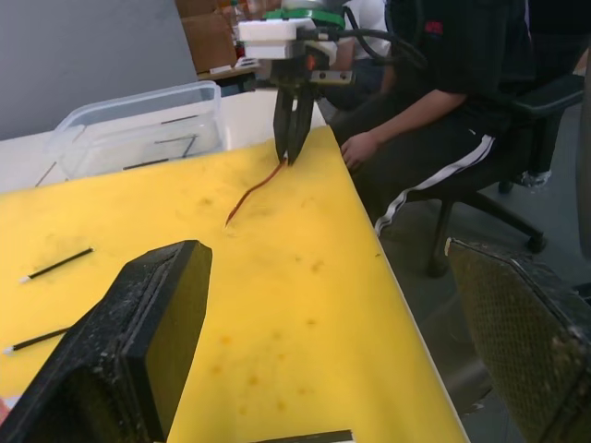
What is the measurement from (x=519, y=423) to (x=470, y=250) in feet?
0.126

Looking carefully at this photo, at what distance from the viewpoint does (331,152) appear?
38.0 cm

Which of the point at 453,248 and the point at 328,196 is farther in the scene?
the point at 328,196

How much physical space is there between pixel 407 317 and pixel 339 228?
93 mm

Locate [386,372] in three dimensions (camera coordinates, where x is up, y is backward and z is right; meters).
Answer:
(-0.080, -0.192, 0.050)

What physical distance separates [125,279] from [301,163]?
1.021 ft

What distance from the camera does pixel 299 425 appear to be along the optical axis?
0.177 metres

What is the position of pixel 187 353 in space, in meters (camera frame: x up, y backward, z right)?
(-0.029, -0.079, -0.022)

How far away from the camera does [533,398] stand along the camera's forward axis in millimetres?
67

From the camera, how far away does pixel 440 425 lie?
16.8 cm

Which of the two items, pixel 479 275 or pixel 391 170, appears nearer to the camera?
pixel 479 275

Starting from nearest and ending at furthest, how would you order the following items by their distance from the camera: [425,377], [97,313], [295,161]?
[97,313] < [425,377] < [295,161]

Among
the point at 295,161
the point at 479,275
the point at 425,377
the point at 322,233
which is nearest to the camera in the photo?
the point at 479,275

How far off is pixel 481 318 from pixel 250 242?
0.219 meters

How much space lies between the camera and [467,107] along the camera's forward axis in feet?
2.904

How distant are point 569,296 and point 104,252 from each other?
320 millimetres

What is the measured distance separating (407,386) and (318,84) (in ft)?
0.859

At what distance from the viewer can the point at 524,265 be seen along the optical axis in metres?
0.075

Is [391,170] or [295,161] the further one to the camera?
[391,170]

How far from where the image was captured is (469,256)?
91mm

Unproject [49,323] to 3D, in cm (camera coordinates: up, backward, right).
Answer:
(-7.2, -25.6, -17.0)

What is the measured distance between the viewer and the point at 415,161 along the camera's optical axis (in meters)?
0.932

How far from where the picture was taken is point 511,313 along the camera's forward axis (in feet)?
0.242
